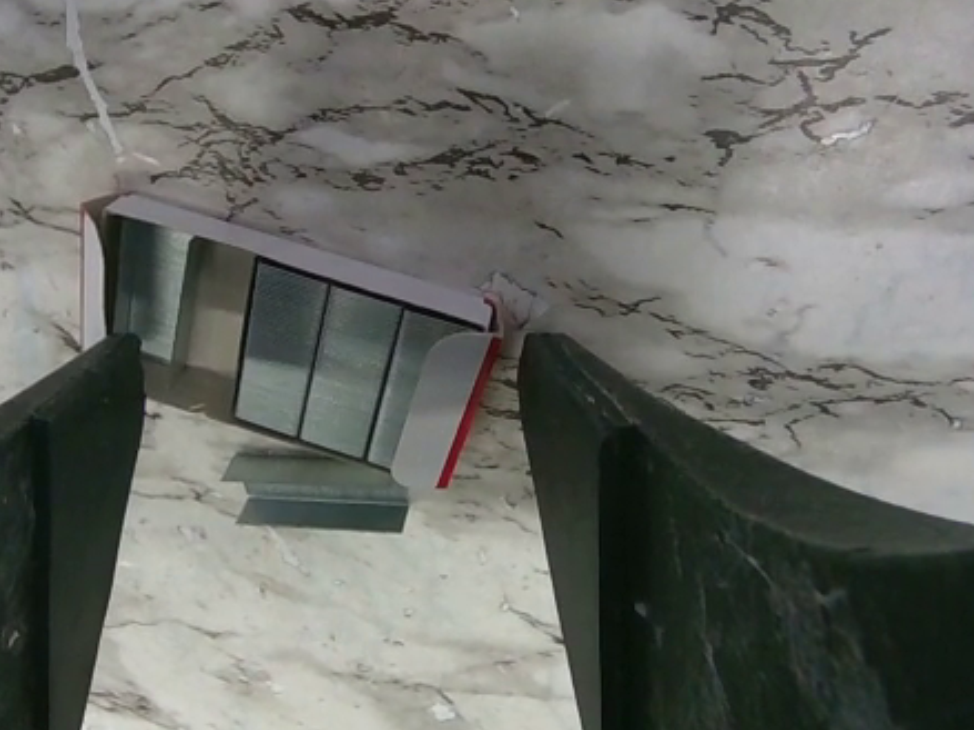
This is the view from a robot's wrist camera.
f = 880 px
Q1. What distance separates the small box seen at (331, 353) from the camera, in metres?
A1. approx. 0.150 m

